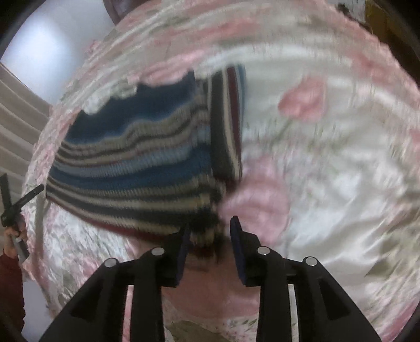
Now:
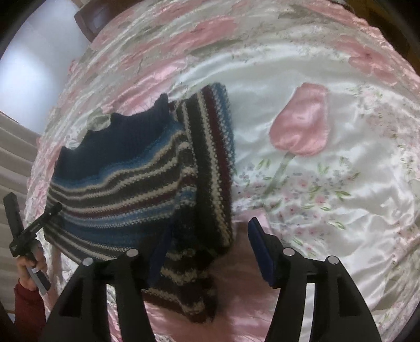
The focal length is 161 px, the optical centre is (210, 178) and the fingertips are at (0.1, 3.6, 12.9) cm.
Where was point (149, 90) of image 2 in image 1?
[177, 68]
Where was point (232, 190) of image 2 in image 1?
[245, 138]
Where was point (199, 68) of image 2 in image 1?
[225, 54]
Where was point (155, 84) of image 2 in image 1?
[183, 63]
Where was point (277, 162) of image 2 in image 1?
[282, 123]
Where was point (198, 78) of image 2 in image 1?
[223, 62]
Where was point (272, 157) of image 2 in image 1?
[278, 119]
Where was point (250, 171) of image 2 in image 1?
[260, 125]
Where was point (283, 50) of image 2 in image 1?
[296, 51]
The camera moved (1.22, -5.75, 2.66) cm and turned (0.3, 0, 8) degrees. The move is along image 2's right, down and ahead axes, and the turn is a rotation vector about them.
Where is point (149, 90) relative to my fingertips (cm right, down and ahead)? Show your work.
Same point in image 1: (177, 68)
Lens distortion: too large to triangulate
Depth ≈ 25.6 cm
Right of the camera ≈ -11.5 cm
Down from the camera ≈ -16.7 cm
From the fingertips = (right, down, depth) - fingertips = (-11.5, -16.7, 25.6) - (0.1, 3.6, 12.9) = (-11.6, -20.3, 12.7) cm
Is that point where the fingertips would close? no
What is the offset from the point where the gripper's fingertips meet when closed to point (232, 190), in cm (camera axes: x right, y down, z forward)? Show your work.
Same point in image 1: (245, 138)
Lens distortion: small
Corrected for the turn = (245, 138) rotated by (-0.3, 0, -8) degrees = (239, 134)
Parallax in y = 134 - 190 = -56 px
Pixels from centre = 134 - 178 = -44 px
Depth = (focal length × move down - pixels from centre × move ahead) / parallax = (161 × (-5.75) - (-44) × 2.66) / (-56) = (-925.75 - (-117.04)) / (-56) = -808.71 / (-56) = 14.4 cm
Right of the camera = (x - centre x) × depth / focal length = (232 - 210) × 14.4 / 161 = 2.0 cm
Down from the camera = (y - centre y) × depth / focal length = (190 - 178) × 14.4 / 161 = 1.1 cm
From the fingertips = (right, down, depth) - fingertips = (2.0, 1.1, 14.4) - (0.1, 3.6, 12.9) = (1.9, -2.5, 1.5) cm
Is that point where the fingertips would close? no
